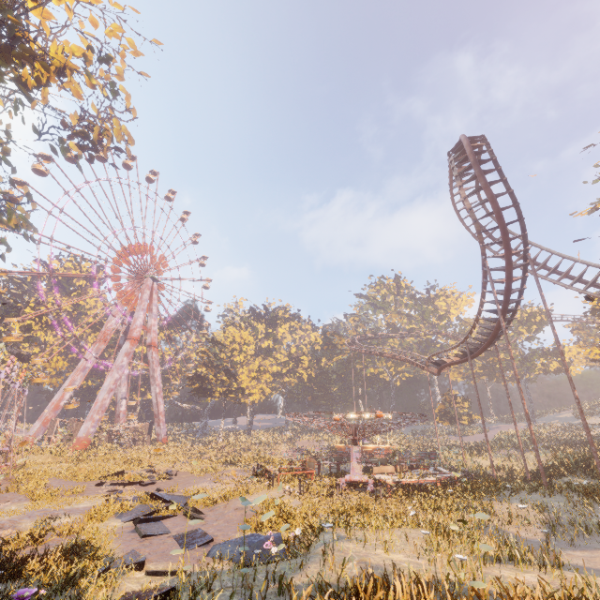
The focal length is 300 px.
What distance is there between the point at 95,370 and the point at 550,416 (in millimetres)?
93734

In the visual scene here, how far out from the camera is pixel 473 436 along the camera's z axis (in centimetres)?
4962

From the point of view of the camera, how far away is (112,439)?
138 ft

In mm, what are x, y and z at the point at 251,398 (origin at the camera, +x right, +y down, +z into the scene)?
(-8283, 16969, 51469)

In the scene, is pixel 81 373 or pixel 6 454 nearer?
pixel 6 454

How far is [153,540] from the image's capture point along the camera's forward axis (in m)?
9.66

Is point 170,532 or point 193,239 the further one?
point 193,239

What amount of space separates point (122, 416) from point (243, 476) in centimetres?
4007

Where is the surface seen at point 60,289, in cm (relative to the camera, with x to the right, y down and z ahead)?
(-5210, -234, 6525)

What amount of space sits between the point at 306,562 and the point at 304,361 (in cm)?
6185

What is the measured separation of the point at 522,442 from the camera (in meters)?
32.9

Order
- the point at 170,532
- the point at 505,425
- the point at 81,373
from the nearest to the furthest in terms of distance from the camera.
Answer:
the point at 170,532 < the point at 81,373 < the point at 505,425

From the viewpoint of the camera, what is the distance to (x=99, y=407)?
38031 mm

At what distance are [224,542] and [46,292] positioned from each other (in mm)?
81407

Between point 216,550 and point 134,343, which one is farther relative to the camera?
point 134,343

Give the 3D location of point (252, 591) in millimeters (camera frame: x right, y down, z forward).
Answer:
(-670, 4120, 4246)

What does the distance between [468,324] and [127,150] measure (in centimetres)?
7219

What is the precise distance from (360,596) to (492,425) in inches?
2866

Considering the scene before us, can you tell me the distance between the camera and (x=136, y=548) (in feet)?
29.5

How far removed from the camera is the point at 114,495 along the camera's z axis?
15.6 m

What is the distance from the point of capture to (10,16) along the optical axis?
11.9 meters

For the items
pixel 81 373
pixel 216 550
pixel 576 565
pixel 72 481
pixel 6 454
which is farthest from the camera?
pixel 81 373

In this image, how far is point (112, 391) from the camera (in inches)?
1580
